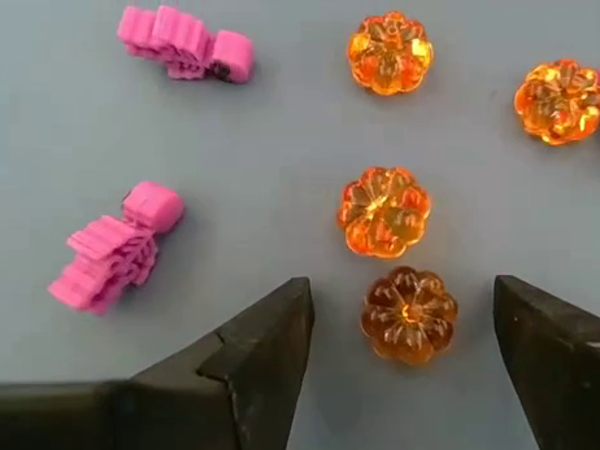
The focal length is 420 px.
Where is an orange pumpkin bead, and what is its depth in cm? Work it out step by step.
Pixel: (562, 97)
Edges: (525, 82), (599, 122)
Size in pixels = sqrt((599 - 525)^2 + (122 - 82)^2) = 84 px
True size ≈ 2.2 cm
Distance from the camera = focal length * true size / size in pixels = 420 * 2.2 / 84 = 11.0 cm
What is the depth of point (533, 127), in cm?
11.2
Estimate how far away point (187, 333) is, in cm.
10.4
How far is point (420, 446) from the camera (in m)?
0.099
